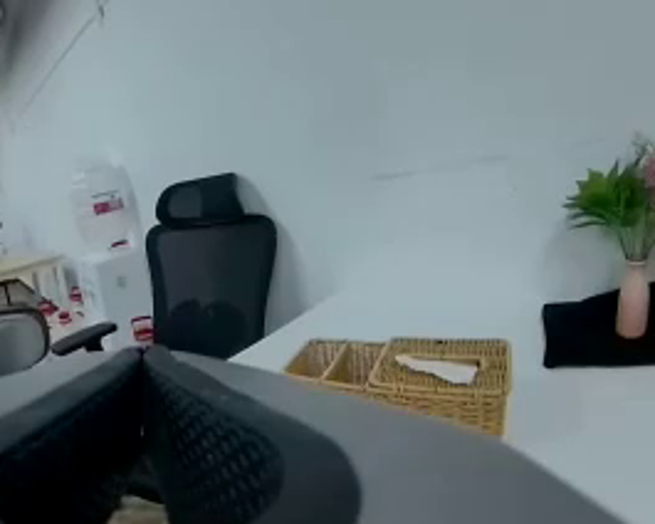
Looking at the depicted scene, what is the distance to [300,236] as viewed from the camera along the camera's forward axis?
1.148m

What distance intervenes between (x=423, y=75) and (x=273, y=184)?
1.748 ft

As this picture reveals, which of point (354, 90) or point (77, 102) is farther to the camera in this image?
point (77, 102)

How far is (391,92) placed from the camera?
87.4 centimetres

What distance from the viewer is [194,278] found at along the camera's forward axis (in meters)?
1.226

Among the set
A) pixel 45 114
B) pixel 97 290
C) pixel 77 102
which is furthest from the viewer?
pixel 45 114

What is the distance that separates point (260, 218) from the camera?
116.7cm

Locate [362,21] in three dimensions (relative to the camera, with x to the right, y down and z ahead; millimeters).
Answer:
(126, -561, 834)

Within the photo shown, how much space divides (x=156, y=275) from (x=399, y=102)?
970 mm

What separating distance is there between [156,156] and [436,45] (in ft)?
3.779

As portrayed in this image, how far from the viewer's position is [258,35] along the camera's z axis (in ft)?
3.223

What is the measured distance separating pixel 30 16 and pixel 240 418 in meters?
3.258

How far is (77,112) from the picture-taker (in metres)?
1.719

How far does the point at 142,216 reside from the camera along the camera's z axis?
5.271 ft

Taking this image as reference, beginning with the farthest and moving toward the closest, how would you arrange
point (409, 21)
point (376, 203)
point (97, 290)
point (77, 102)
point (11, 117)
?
point (11, 117), point (77, 102), point (97, 290), point (376, 203), point (409, 21)

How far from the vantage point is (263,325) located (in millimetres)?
1179

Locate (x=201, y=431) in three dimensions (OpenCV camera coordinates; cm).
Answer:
(-2.8, 4.4, 9.1)

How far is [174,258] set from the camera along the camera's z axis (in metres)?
1.246

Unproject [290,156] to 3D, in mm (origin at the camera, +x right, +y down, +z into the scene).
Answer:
(-95, -298, 1077)

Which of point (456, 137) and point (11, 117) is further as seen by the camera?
point (11, 117)

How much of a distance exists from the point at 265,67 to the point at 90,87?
1.256m

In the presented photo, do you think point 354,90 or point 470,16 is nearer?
point 470,16

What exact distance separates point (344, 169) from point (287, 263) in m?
0.356
